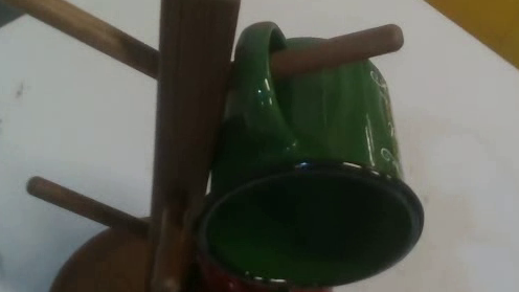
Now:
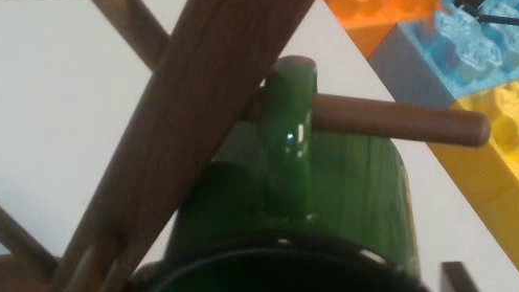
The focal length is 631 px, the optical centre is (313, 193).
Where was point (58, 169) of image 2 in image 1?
[116, 147]
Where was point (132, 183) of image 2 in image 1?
[174, 158]
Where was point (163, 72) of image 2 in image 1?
[164, 82]
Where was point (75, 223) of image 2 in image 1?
[148, 185]
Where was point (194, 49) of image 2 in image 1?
[176, 61]
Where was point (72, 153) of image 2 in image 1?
[122, 130]
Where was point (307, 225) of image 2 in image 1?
[295, 152]
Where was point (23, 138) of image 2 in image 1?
[80, 132]
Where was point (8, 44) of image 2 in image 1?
[34, 57]
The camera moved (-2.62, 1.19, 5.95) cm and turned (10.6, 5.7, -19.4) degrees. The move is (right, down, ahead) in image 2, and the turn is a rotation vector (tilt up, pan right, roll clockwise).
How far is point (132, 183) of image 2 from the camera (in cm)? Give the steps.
Match in image 1: (174, 158)
Lens distortion: small
With the camera's turn undone = (174, 158) rotated by (-10.6, -5.7, 19.4) degrees = (108, 217)
Parallax in y = 217 - 183 = 34 px
Pixels from centre = 217 - 193 = 24 px
Depth = (focal length * move down - pixels from centre * move ahead) / parallax = (631 * 1.19 - 24 * 5.95) / 34 = (750.89 - 142.8) / 34 = 608.09 / 34 = 17.9 cm
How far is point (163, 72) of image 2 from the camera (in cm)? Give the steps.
Match in image 1: (164, 82)
Lens distortion: small
With the camera's turn undone = (164, 82) rotated by (-10.6, -5.7, 19.4) degrees = (128, 143)
Parallax in y = 143 - 72 = 71 px
Pixels from centre = 143 - 193 = -50 px
Depth = (focal length * move down - pixels from centre * move ahead) / parallax = (631 * 1.19 - (-50) * 5.95) / 71 = (750.89 - (-297.5)) / 71 = 1048.39 / 71 = 14.8 cm
